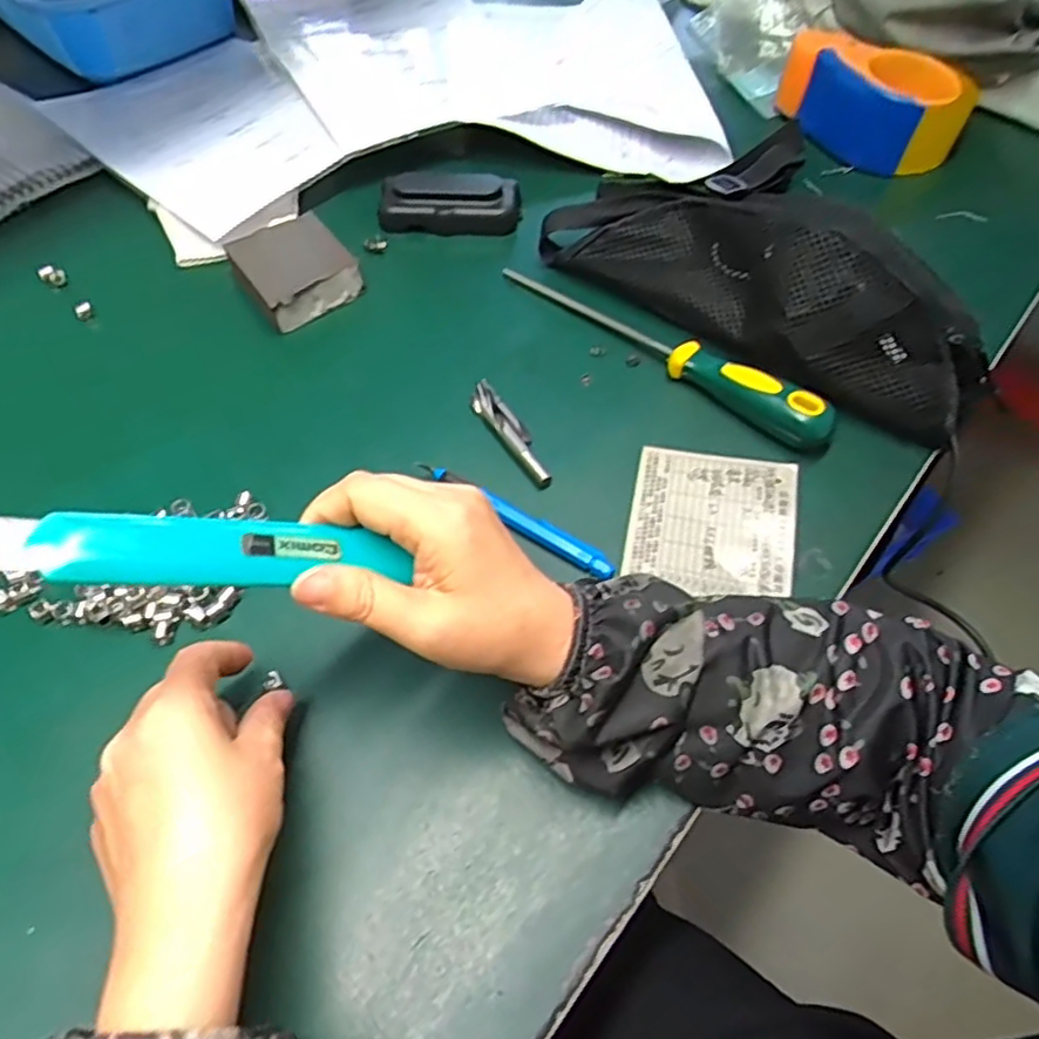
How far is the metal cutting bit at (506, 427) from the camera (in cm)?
42.5
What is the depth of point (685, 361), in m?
0.435
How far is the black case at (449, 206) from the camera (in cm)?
52.9
